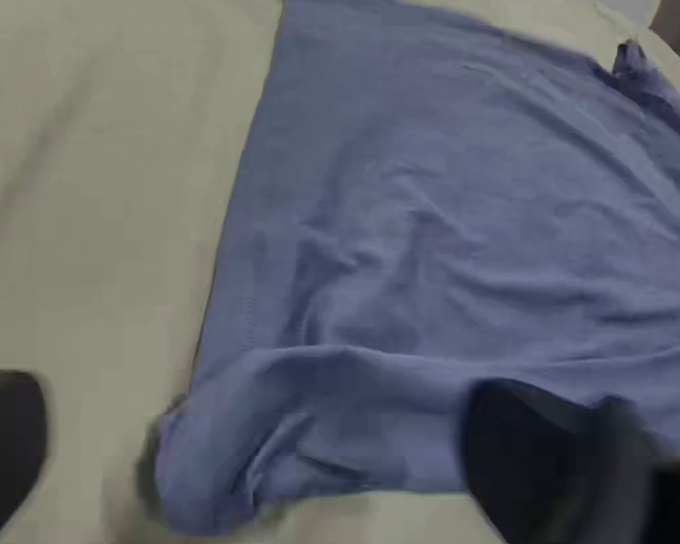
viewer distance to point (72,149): 170 millimeters
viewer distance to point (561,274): 202 millimeters
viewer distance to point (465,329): 176 millimeters
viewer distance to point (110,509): 106 millimeters
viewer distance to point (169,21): 255 millimeters
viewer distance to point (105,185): 165 millimeters
